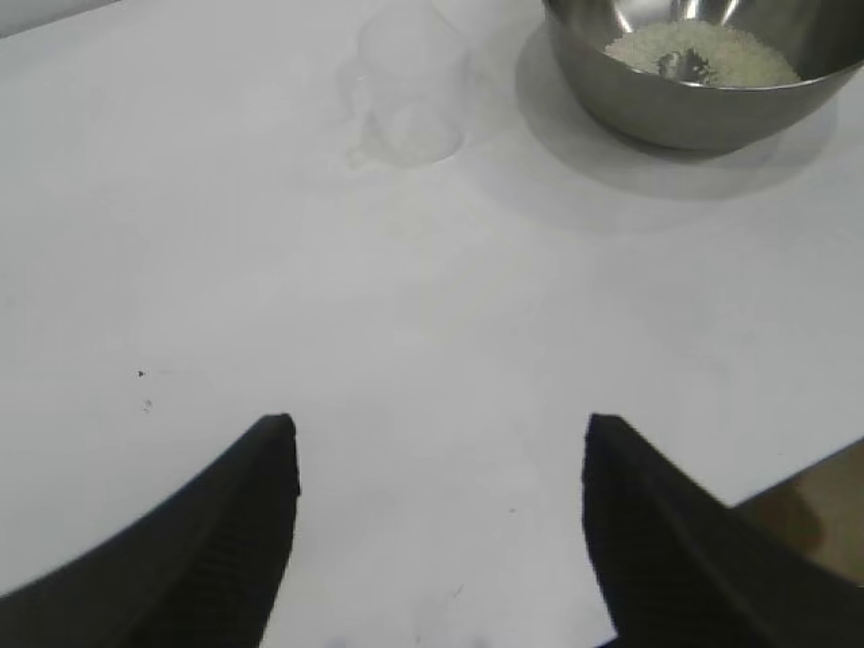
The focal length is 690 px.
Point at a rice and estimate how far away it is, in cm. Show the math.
Position in the image: (739, 61)
Edge pixels: (624, 36), (793, 71)
Span in pixels = √((793 − 624)² + (71 − 36)²) = 173 px
Physical span ≈ 11.6 cm
Depth = focal length × physical span ÷ span in pixels = 690 × 11.6 ÷ 173 = 46.3 cm
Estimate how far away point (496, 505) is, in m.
0.329
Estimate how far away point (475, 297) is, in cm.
39.6
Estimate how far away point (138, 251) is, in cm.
41.9
